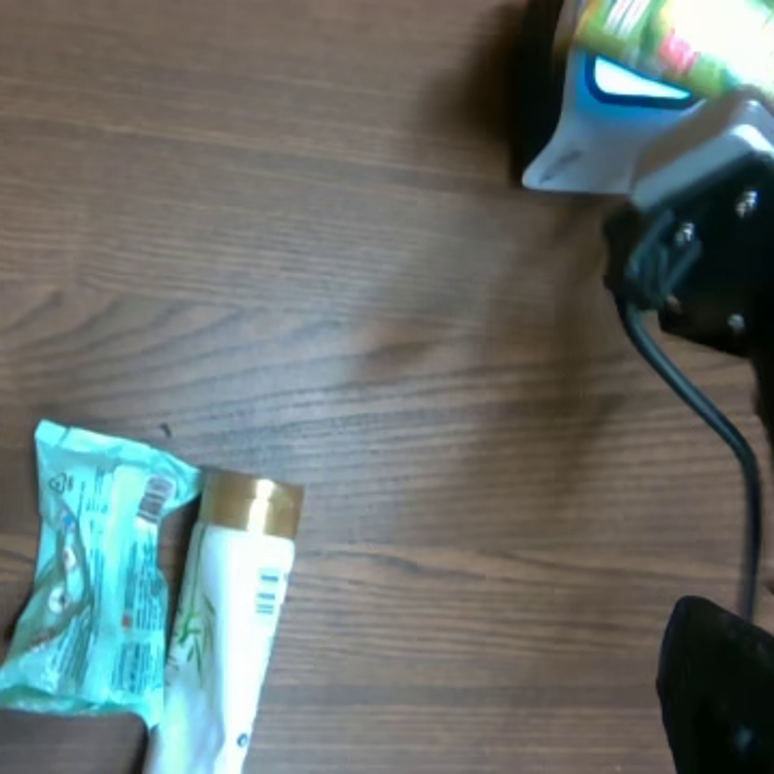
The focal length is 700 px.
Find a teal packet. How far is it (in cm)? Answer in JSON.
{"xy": [80, 667], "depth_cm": 30.3}
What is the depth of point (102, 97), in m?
0.368
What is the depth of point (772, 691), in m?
0.074
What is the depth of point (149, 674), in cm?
31.1
